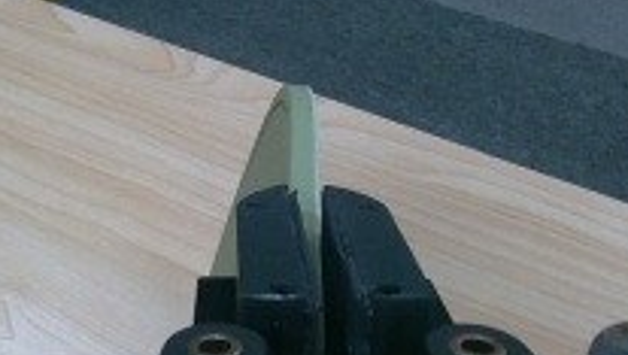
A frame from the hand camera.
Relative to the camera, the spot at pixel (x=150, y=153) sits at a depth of thirty-two centimetres.
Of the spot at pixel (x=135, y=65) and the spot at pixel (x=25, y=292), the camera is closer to the spot at pixel (x=25, y=292).
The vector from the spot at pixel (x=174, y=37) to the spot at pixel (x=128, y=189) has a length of one hundred four centimetres.
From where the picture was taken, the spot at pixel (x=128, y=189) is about thirty-one centimetres away.
